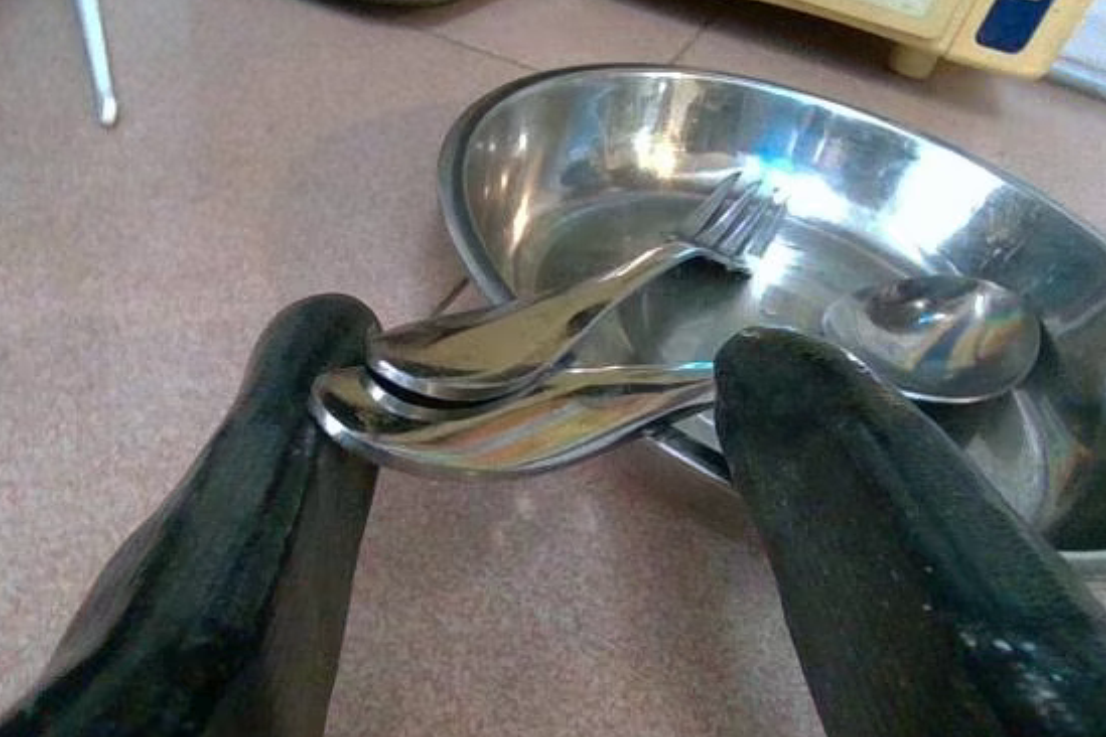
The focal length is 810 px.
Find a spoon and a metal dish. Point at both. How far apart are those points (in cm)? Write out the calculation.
Spoon: pixel (947, 337), depth ≈ 17.8 cm
Metal dish: pixel (571, 168), depth ≈ 20.3 cm
Gap across the image ≈ 9.2 cm
Depth gap = 20.3 - 17.8 = 2.5 cm
Distance = sqrt(gap across the image^2 + depth gap^2) = sqrt(9.2^2 + 2.5^2) = 9.5 cm
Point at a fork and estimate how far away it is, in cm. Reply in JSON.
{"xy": [468, 357], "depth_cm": 10.7}
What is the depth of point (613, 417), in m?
0.110
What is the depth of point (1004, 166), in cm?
30.3
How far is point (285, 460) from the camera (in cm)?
7.0
